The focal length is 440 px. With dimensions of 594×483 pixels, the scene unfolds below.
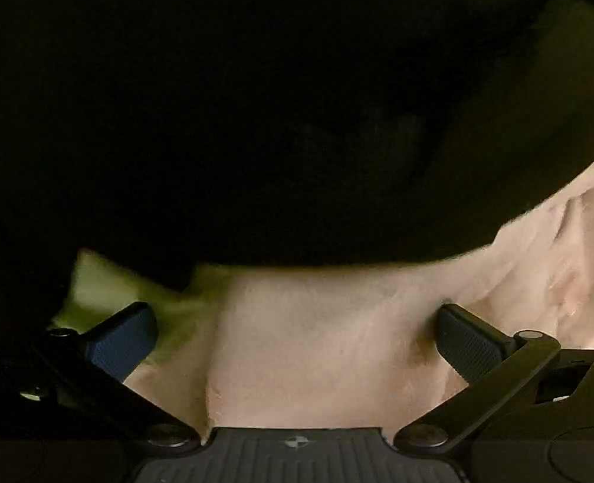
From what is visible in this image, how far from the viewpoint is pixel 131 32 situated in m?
0.101

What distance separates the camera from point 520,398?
0.072m

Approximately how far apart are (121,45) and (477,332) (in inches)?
4.79

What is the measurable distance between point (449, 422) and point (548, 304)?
0.107 m

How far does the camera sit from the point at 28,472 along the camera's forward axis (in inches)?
1.86

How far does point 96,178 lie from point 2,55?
5.7 centimetres

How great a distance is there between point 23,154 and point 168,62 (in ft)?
0.202

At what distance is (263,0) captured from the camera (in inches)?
3.76

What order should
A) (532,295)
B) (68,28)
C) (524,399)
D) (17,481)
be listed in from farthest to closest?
(532,295)
(68,28)
(524,399)
(17,481)

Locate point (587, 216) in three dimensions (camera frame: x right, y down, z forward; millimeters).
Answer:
(117, -7, 148)

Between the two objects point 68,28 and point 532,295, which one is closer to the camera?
point 68,28

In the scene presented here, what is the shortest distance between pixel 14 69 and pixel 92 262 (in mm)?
68

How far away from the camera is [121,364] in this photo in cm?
10.9

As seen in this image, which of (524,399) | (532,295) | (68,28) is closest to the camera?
(524,399)

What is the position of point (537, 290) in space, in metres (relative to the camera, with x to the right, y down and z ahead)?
(0.088, 0.020, 0.144)

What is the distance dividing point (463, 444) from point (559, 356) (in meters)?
0.040

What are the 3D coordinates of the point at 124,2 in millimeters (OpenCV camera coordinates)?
(-47, -63, 99)

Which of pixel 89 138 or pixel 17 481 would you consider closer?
pixel 17 481

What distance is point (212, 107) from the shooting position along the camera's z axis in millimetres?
104

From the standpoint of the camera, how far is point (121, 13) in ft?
0.327

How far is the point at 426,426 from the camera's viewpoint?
0.213 feet

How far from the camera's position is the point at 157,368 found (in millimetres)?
133

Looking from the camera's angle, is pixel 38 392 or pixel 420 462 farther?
pixel 38 392
